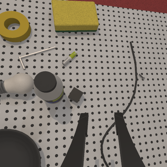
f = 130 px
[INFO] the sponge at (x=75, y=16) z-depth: 33.5 centimetres
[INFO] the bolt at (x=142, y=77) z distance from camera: 34.6 centimetres
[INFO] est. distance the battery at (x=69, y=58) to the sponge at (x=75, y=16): 10.6 centimetres
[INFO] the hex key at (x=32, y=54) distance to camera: 32.8 centimetres
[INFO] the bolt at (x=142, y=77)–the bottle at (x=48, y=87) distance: 25.6 centimetres
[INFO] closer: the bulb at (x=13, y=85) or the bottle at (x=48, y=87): the bottle
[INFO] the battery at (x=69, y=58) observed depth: 32.9 centimetres
